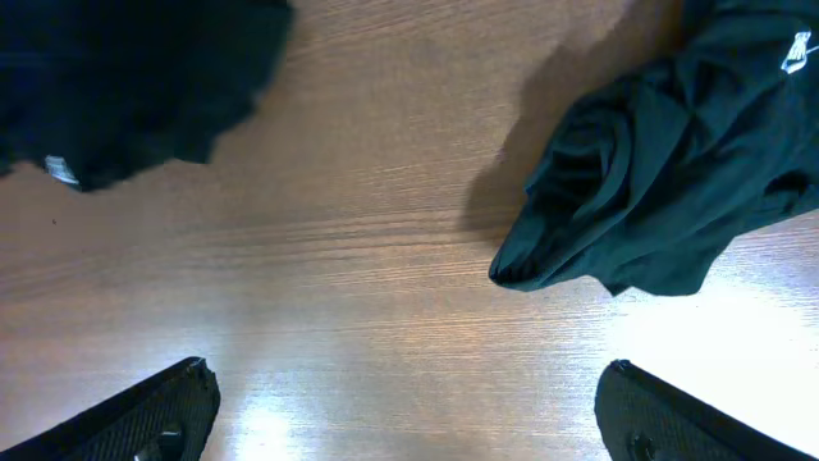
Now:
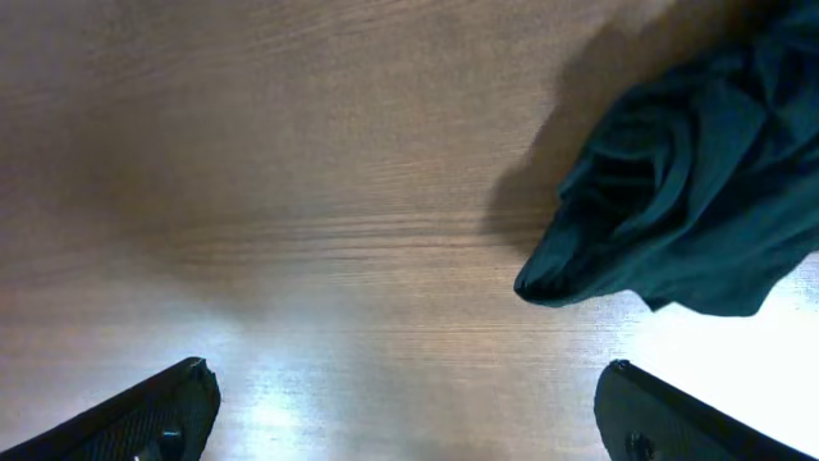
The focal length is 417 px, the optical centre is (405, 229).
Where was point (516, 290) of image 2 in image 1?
[490, 277]
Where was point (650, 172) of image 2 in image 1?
[598, 163]
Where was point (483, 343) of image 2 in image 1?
[463, 335]
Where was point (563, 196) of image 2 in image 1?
[529, 191]
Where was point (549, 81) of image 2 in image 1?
[514, 94]
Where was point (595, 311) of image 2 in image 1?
[563, 299]
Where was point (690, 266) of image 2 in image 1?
[639, 248]
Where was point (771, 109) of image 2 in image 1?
[691, 110]
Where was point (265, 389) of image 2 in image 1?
[254, 393]
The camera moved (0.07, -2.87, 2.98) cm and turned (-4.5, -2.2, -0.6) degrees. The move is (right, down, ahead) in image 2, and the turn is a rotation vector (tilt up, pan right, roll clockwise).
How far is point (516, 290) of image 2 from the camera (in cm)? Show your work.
Match in image 1: (490, 277)
Lens distortion: small
Without the rotation = (490, 277) rotated by (4.5, 2.2, 0.6) degrees = (506, 245)
Shift in y = 245 - 290 = -45 px
Pixels from centre = 245 - 229 = 16 px
Depth = (focal length × move down - pixels from centre × move ahead) / shift = (417 × (-2.87) - 16 × 2.98) / (-45) = (-1196.79 - 47.68) / (-45) = -1244.47 / (-45) = 27.7 cm
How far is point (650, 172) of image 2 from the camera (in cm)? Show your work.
Match in image 1: (598, 163)
Lens distortion: small
Without the rotation = (598, 163) rotated by (4.5, 2.2, 0.6) degrees = (622, 130)
Shift in y = 130 - 172 = -42 px
Pixels from centre = 130 - 229 = -99 px
Depth = (focal length × move down - pixels from centre × move ahead) / shift = (417 × (-2.87) - (-99) × 2.98) / (-42) = (-1196.79 - (-295.02)) / (-42) = -901.77 / (-42) = 21.5 cm
